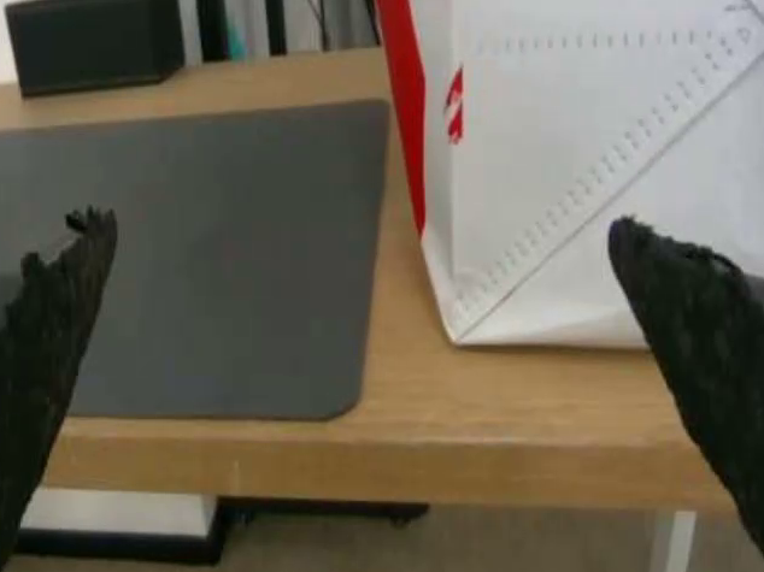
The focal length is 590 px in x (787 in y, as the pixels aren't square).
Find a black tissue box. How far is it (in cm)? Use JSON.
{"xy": [106, 36], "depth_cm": 78.0}
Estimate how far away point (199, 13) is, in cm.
102.1
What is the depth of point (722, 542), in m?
1.095
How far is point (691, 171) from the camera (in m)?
0.206
